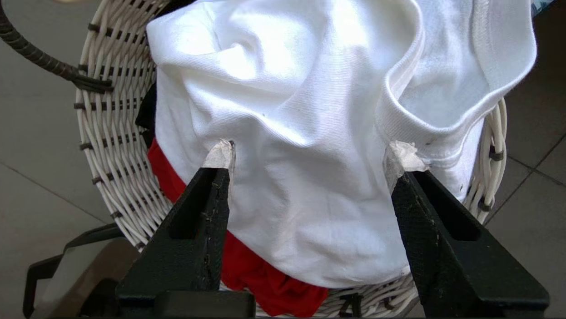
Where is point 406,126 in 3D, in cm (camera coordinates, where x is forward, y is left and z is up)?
(12.1, -5.1, 1.4)

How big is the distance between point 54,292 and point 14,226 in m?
0.56

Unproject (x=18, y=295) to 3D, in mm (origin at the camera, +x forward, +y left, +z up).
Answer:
(998, 878, -451)

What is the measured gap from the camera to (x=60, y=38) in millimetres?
649

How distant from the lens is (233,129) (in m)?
0.15

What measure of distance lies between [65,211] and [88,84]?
70.5cm

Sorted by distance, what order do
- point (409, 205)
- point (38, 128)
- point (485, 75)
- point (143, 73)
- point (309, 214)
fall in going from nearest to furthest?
point (409, 205) → point (485, 75) → point (309, 214) → point (143, 73) → point (38, 128)

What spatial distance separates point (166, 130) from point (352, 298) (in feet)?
0.74

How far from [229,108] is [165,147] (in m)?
0.08

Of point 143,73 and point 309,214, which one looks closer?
point 309,214

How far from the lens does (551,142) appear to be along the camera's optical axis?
0.49 metres

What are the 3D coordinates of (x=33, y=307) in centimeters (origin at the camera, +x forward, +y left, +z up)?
(57.4, 47.7, -28.3)

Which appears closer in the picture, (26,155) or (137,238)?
(137,238)

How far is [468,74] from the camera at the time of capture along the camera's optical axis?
0.14 m

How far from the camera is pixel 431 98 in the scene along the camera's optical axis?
0.14 metres

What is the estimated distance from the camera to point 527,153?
0.51m

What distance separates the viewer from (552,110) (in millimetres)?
475

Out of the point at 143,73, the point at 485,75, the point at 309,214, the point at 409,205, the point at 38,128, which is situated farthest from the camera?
the point at 38,128

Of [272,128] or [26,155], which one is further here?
[26,155]

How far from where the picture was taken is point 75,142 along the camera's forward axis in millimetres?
722

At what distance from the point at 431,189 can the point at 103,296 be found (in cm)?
57.3

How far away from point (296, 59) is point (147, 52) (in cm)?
22.9

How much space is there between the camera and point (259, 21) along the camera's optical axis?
0.523ft
